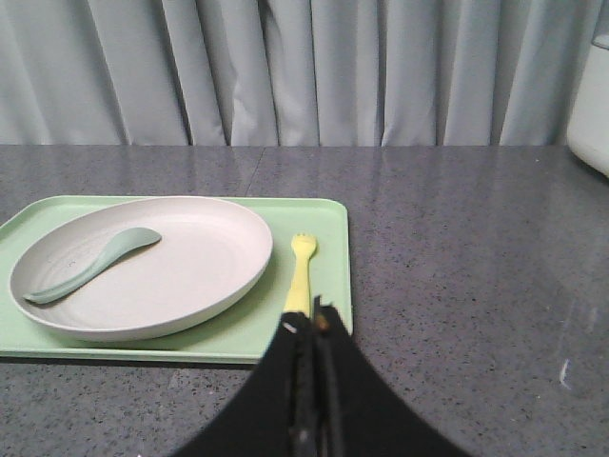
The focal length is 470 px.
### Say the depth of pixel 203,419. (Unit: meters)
It's about 0.303 m away.

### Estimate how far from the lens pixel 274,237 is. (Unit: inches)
Somewhere near 19.9 in.

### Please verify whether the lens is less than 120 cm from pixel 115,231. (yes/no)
Yes

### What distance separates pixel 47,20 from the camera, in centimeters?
72.4 cm.

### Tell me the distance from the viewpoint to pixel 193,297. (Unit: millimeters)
Maybe 412 mm.

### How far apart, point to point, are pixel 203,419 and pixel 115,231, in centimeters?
About 26.3 cm.

